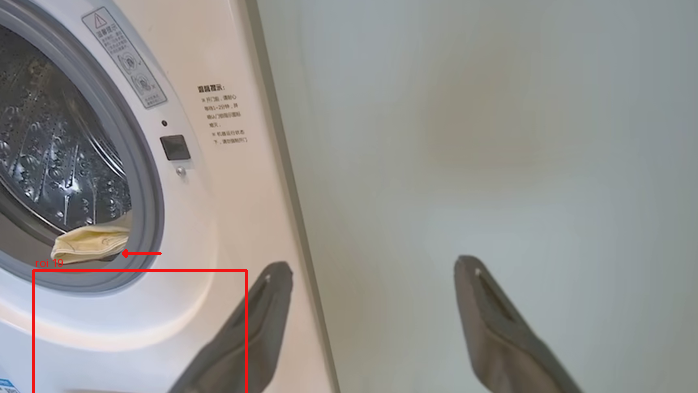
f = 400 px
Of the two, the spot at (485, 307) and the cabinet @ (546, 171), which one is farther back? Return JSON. {"answer": "cabinet @ (546, 171)"}
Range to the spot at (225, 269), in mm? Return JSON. {"answer_mm": 400}
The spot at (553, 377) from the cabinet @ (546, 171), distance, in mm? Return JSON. {"answer_mm": 259}
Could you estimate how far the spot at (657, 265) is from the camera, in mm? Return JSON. {"answer_mm": 308}
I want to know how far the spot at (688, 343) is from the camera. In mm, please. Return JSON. {"answer_mm": 336}
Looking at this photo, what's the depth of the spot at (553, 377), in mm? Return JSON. {"answer_mm": 66}
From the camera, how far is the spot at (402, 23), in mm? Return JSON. {"answer_mm": 268}
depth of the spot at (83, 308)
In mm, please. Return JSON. {"answer_mm": 508}
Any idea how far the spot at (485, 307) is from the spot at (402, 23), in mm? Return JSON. {"answer_mm": 232}
